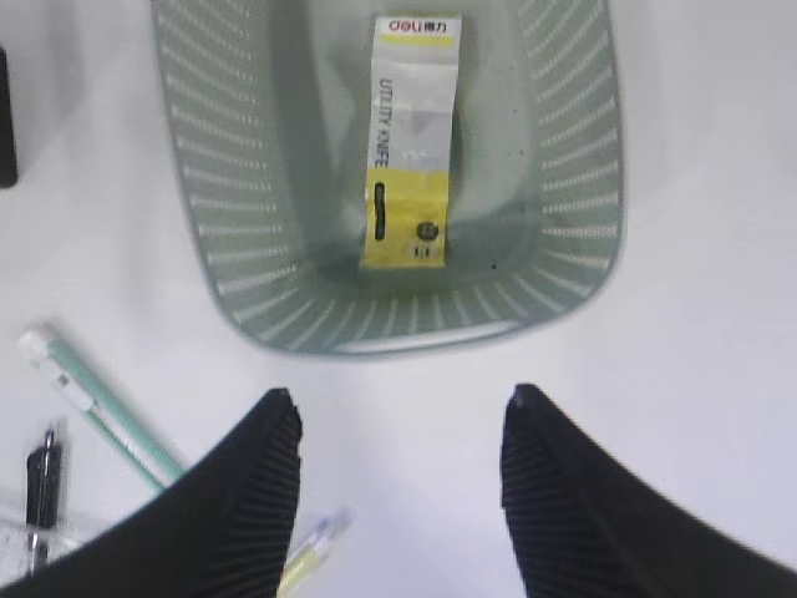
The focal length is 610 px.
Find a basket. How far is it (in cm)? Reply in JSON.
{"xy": [267, 77], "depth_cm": 29.8}
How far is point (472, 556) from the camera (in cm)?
30.8
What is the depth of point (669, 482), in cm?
30.0
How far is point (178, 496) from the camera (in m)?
0.080
